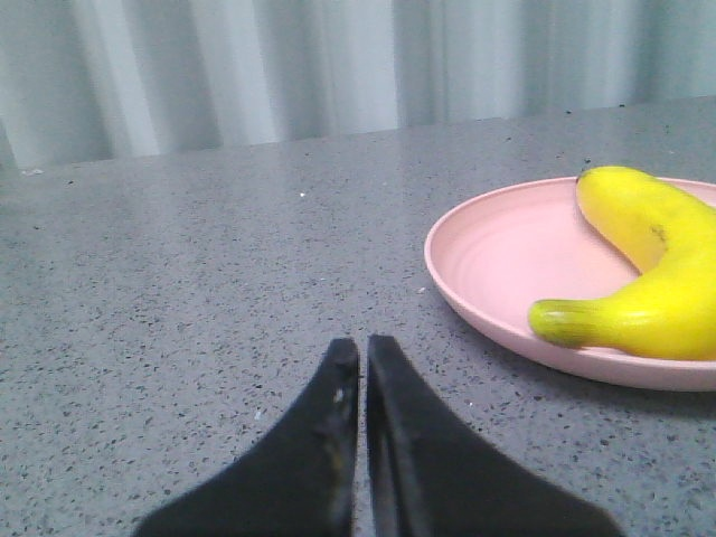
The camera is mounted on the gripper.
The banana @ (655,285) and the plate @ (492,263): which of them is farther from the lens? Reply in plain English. Ranking the banana @ (655,285) and the plate @ (492,263) by depth, the farther comes out as the plate.
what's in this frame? A yellow banana sits on a pink plate on a speckled grey surface, with the dark gripper tips showing at the bottom edge.
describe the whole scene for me A pink plate holding a yellow banana is on the right side of a speckled grey surface, partly cut off by the frame. The rest of the surface is mostly empty, with a pale, curtain-like backdrop behind it. Two dark gripper fingers come in from the bottom, close together.
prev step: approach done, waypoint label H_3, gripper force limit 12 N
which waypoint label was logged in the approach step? The logged waypoint label was H_3.
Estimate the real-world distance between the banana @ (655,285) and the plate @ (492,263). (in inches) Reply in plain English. Measured point to point, the banana @ (655,285) and the plate @ (492,263) are 4.6 inches apart.
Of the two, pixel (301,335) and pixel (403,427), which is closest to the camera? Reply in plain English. Looking at pixel (301,335) and pixel (403,427), what sits nearer the lens is pixel (403,427).
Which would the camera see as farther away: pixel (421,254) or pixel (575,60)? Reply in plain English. Checking pixel (421,254) against pixel (575,60), the farther from the camera turns out to be pixel (575,60).
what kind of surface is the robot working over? It's a grey, speckled countertop or tabletop.
